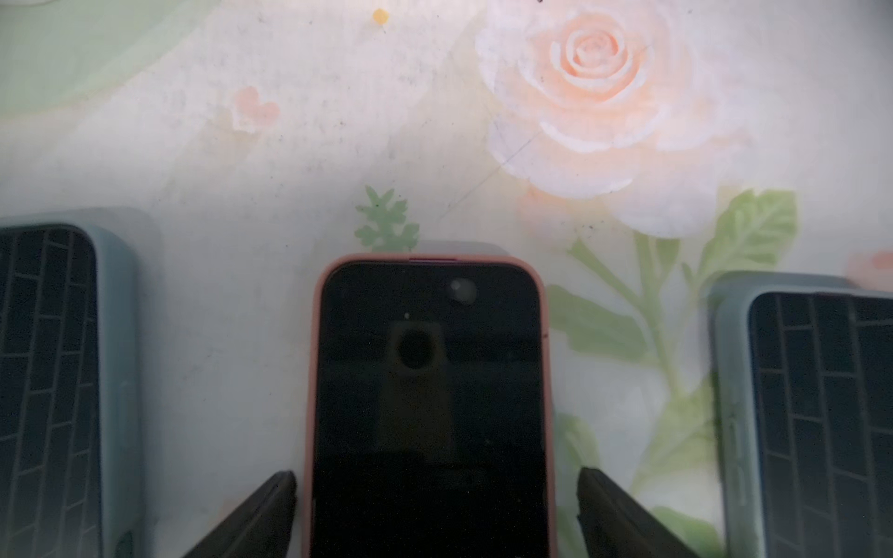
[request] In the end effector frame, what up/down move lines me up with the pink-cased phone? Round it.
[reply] up: 0.05 m
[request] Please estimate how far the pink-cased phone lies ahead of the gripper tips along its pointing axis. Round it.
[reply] 0.03 m
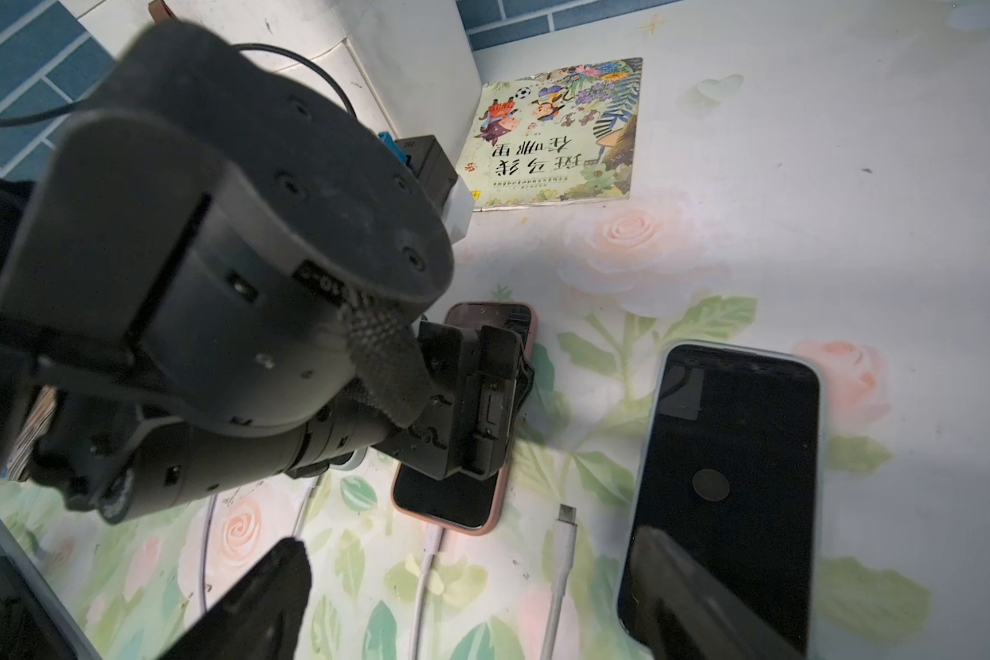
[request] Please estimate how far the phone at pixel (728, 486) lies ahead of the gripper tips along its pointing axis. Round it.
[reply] 0.08 m
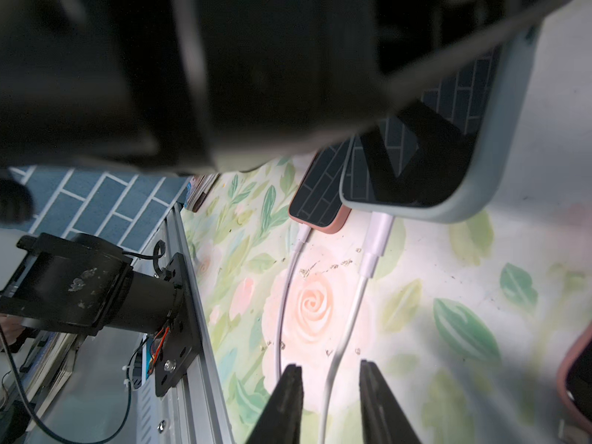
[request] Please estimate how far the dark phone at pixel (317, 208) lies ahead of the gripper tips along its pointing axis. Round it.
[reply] 0.14 m
